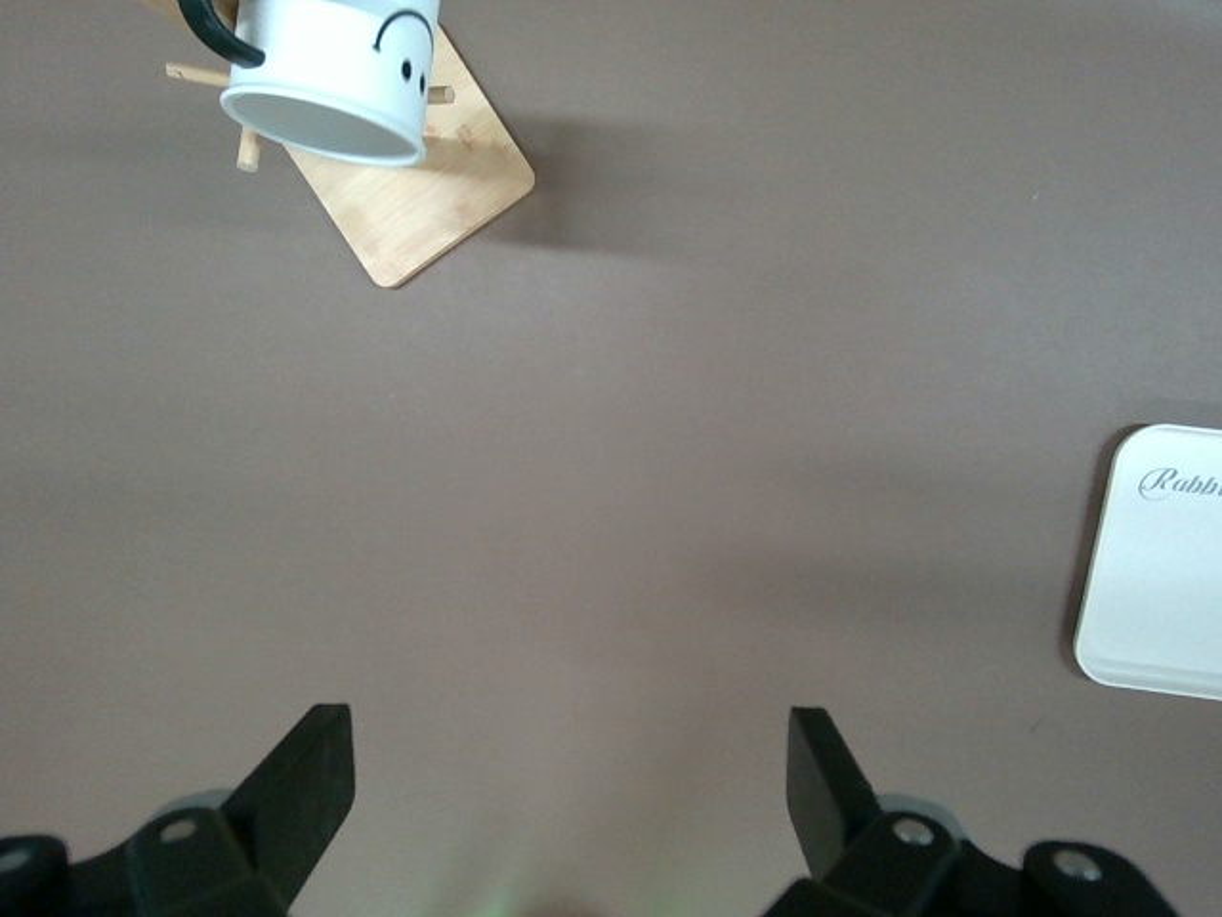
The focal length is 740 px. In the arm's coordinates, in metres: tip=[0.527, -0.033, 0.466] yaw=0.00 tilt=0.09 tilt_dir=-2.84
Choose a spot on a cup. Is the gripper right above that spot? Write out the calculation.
Cup: at (329, 75)
Spot straight below the gripper: (652, 475)
Offset right in the picture ≈ -0.124 m
Offset up in the picture ≈ 0.213 m
Picture right, in the arm's axes = (cos(yaw), sin(yaw)) = (cos(0.00), sin(0.00)) = (1.000, 0.000)
Picture up, in the arm's axes = (-sin(yaw), cos(yaw)) = (0.000, 1.000)
Move = offset right × picture right + offset up × picture up = -0.124 × (1.000, 0.000) + 0.213 × (0.000, 1.000) = (-0.124, 0.213) m
Target = tip + move = (0.527, -0.033) + (-0.124, 0.213) = (0.403, 0.180) m
Length of the move = √((-0.124)² + 0.213²) = 0.246 m
Lined up (within 0.02 m)? 0.246 ≥ 0.02, so no
